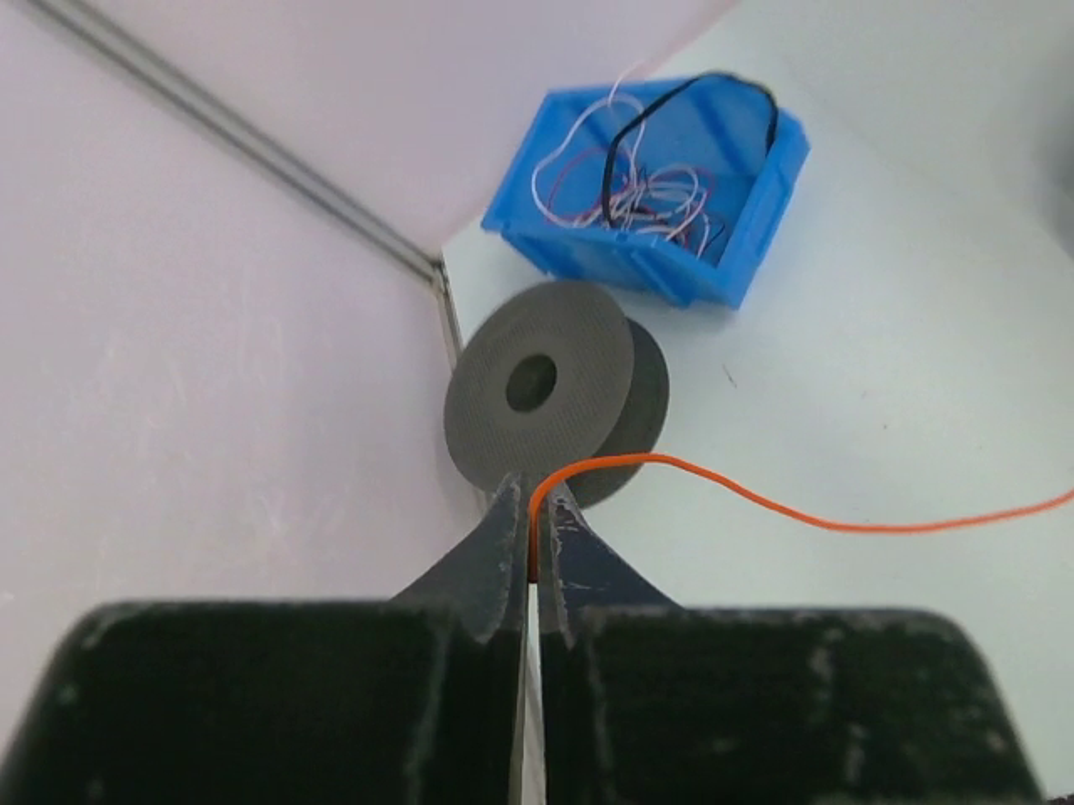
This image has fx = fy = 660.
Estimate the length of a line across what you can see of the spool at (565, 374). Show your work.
Real size ≈ 20.2 cm
Edges: (446, 407), (658, 350)
Size in the image = √((658 - 446)² + (407 - 350)²) = 220 px
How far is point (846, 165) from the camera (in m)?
0.53
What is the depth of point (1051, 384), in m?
0.40
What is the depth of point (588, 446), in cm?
50.2
